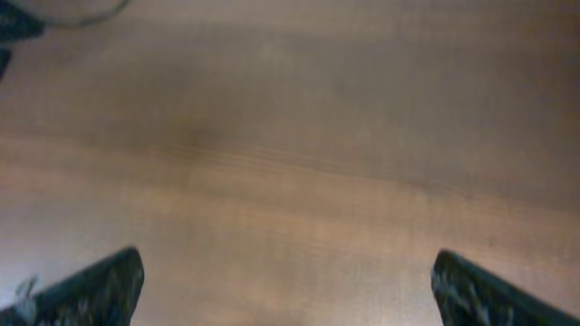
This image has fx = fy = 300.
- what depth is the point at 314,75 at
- 485mm
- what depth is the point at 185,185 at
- 432mm
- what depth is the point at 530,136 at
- 422mm
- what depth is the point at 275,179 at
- 425mm
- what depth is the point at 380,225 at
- 392mm
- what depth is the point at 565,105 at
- 435mm
